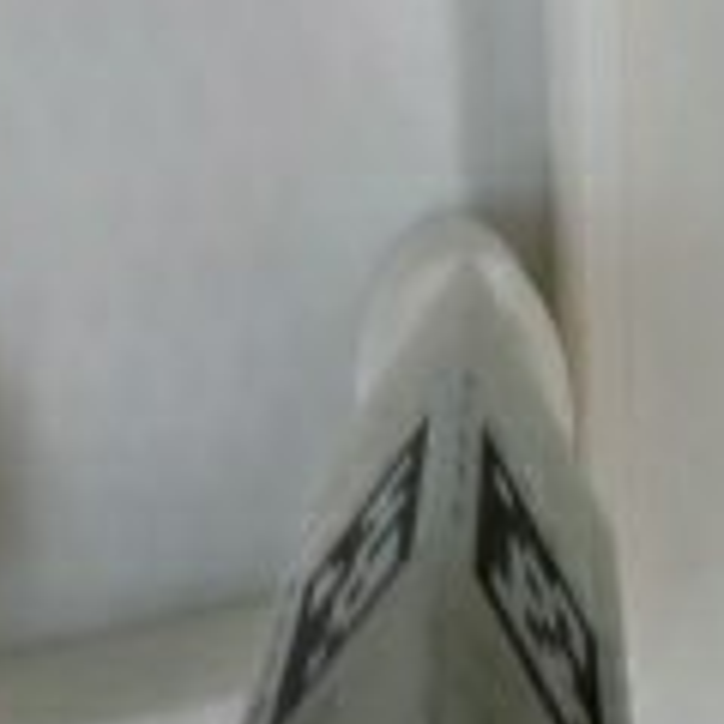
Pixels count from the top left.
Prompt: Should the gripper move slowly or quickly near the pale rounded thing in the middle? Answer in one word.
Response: Slowly

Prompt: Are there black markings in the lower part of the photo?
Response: Yes, there are.

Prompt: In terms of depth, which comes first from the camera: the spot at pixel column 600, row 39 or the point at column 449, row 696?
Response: the point at column 449, row 696

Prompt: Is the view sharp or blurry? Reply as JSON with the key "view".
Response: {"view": "blurry"}

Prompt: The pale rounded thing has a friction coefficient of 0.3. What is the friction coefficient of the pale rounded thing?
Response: It is 0.3.

